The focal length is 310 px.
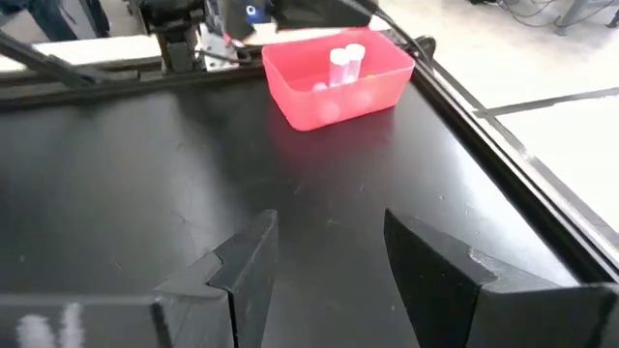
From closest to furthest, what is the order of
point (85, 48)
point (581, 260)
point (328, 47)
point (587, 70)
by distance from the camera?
point (581, 260) < point (328, 47) < point (85, 48) < point (587, 70)

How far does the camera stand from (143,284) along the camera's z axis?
28.3 centimetres

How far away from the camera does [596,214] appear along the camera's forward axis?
1.347 meters

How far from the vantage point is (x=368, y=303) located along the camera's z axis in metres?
0.280

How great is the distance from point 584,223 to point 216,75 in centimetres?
50.3

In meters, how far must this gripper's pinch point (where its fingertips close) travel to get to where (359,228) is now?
0.229

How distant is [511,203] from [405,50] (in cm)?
30.4

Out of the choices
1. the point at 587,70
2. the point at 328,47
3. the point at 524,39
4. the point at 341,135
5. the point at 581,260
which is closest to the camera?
the point at 581,260

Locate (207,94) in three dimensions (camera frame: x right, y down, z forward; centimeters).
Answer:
(-15.0, -11.7, 47.2)

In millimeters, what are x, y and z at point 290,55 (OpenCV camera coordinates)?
(-24, -168, 454)

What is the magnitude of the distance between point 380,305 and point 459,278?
0.237 meters

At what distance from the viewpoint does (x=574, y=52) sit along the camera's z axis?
2.316 meters

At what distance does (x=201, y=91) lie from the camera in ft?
1.566

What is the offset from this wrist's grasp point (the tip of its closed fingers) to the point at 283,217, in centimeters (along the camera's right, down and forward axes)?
(-3.6, 2.9, 22.7)

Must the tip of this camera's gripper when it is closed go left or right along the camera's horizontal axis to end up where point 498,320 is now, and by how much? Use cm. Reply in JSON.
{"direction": "right", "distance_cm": 2.2}

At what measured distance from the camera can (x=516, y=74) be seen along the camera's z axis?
2089 mm

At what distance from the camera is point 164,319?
36 millimetres

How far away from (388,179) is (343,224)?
0.086 meters

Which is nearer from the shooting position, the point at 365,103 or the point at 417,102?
the point at 365,103

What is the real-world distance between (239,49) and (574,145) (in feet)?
6.205

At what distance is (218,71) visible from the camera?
0.484 meters

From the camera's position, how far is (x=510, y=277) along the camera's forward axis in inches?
2.42

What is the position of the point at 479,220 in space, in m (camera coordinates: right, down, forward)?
(0.186, 0.053, 0.342)

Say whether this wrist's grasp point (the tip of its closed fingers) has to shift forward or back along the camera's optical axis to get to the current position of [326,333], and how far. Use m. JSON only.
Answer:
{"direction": "forward", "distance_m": 0.153}

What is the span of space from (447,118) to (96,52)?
0.573 m

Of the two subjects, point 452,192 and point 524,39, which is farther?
point 524,39

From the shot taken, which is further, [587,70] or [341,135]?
[587,70]
